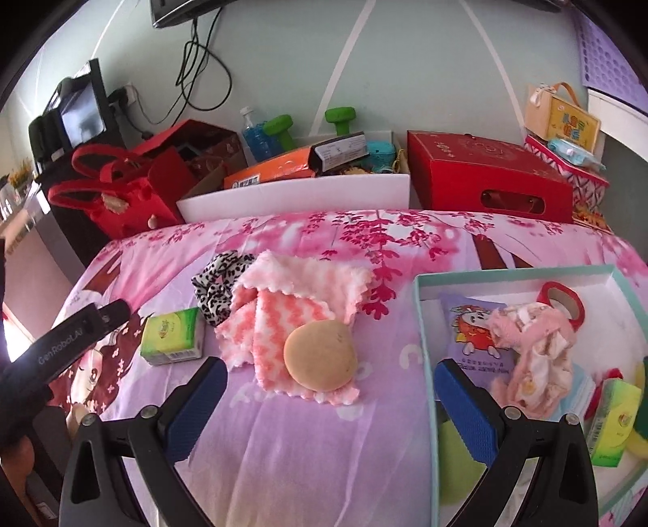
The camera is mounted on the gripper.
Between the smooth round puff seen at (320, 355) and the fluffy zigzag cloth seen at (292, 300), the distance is 5.4 cm.
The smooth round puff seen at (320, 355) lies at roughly 16.2 cm from the camera.
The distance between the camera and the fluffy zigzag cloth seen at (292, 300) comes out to 19.6 cm.
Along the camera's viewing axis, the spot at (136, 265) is 32.4 cm out.
